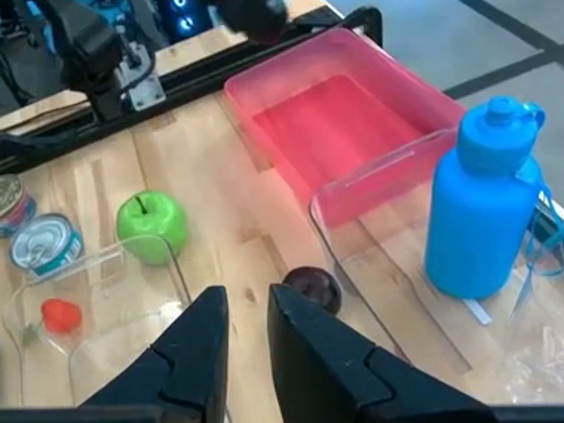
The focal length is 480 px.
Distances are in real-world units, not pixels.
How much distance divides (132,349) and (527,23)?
89.70 inches

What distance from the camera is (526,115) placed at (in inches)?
13.74

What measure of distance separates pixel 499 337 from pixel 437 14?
2.24m

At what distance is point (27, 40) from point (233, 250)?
274.1 cm

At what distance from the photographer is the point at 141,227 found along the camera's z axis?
0.50m

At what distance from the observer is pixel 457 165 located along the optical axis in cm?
38.6

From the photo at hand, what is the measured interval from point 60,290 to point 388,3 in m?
2.40

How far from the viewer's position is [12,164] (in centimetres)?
70.0

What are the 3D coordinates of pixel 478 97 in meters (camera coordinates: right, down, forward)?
(0.727, -0.427, 1.954)

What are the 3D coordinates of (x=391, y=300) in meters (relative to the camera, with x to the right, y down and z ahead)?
(0.102, 0.086, 0.481)

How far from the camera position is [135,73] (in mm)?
719

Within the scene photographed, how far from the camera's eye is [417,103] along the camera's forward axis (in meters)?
0.60

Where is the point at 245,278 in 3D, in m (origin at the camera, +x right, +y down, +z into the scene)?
(-0.041, 0.072, 0.522)

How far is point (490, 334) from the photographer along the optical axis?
447 mm

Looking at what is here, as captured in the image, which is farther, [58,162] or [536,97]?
[536,97]

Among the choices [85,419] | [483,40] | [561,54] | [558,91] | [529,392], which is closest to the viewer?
[85,419]

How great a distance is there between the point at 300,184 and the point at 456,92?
1627 mm

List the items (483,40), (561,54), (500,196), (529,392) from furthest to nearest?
(483,40) → (561,54) → (529,392) → (500,196)

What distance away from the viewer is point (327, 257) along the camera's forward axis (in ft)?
1.72

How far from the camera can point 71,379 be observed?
46.9cm

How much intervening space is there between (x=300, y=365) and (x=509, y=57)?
2.27 m

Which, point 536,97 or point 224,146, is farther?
point 536,97
